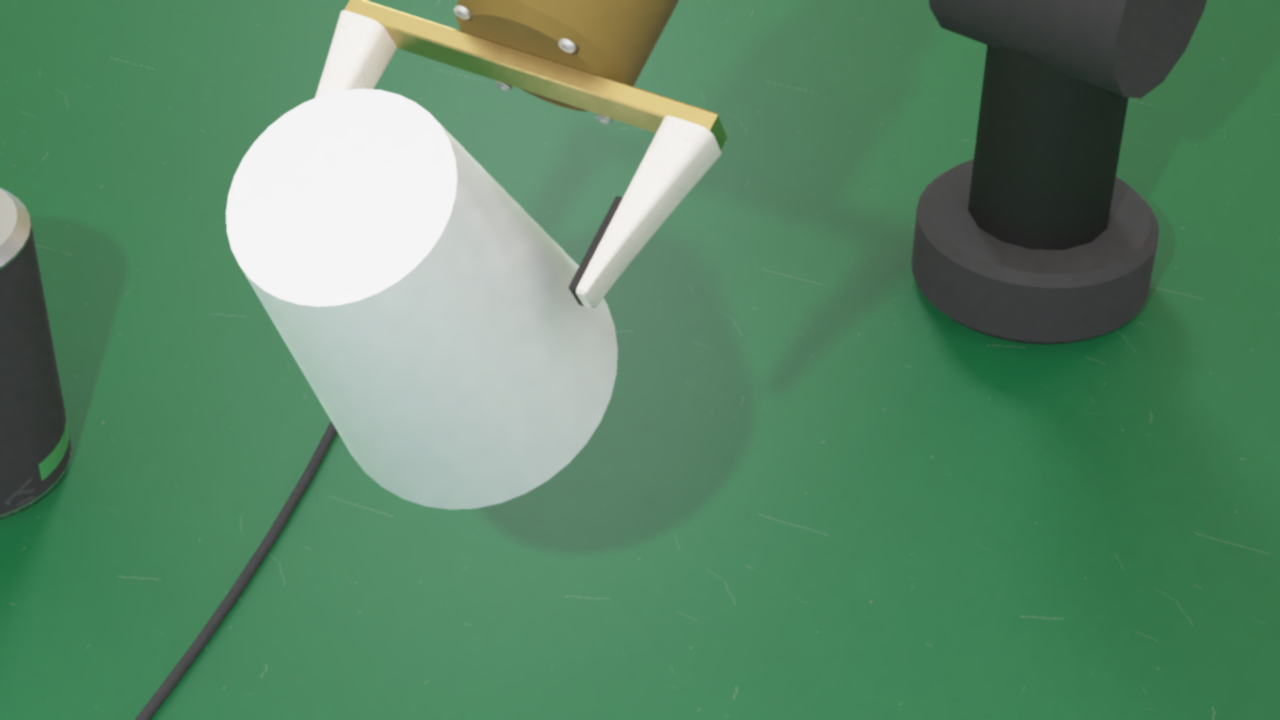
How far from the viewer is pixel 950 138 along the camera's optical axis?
1.047 metres

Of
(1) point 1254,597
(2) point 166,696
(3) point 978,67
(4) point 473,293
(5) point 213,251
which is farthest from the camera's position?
(3) point 978,67

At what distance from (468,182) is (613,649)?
0.835ft

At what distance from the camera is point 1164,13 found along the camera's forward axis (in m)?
0.849

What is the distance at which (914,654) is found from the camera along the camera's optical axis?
0.774 metres

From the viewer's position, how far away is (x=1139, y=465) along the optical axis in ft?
2.813

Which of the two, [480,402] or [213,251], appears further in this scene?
[213,251]

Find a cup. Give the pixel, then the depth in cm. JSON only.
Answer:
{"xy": [419, 301], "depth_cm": 56.2}

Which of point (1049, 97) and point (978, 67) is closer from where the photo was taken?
point (1049, 97)

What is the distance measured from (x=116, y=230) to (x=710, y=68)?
11.84 inches

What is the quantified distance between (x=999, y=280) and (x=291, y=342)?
393 millimetres

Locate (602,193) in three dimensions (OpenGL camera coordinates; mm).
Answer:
(-17, 75, -1006)

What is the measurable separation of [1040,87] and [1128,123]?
0.674ft

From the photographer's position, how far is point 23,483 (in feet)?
2.686

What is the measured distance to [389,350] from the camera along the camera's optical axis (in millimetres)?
573

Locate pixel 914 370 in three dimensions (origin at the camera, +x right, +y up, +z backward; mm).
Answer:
(110, -4, -904)

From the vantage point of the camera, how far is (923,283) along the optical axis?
36.88 inches

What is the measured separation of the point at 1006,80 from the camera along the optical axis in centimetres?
87.8
